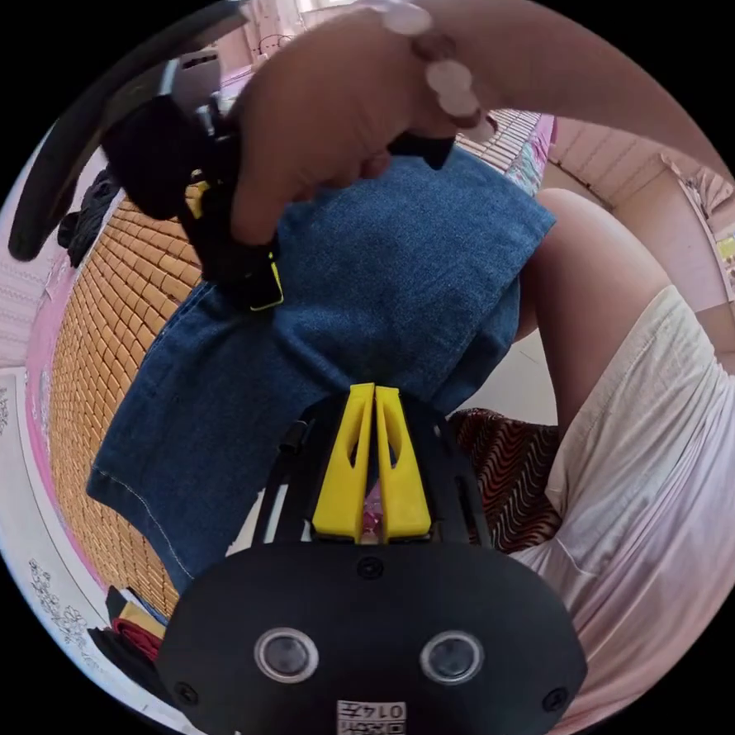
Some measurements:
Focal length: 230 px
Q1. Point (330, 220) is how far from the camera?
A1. That's 8.9 inches.

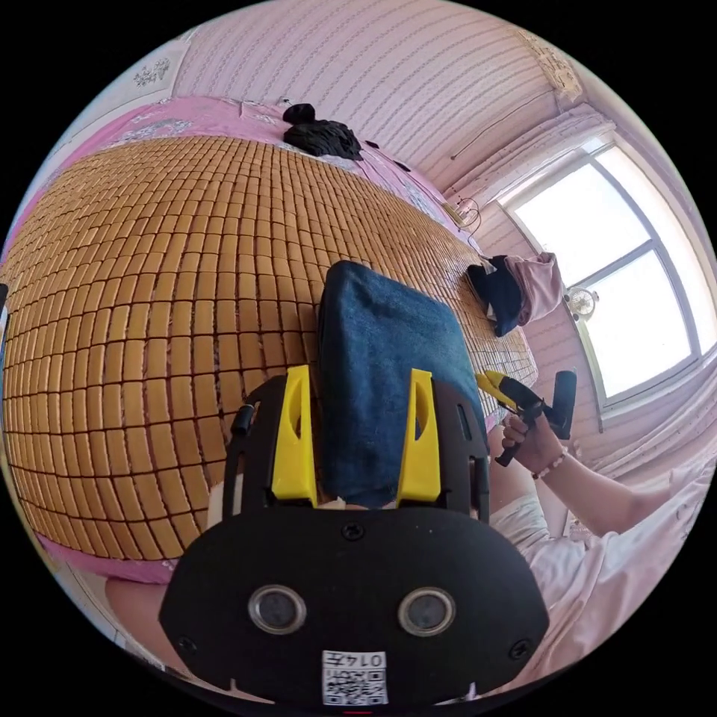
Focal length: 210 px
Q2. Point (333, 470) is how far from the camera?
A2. That's 7.2 inches.

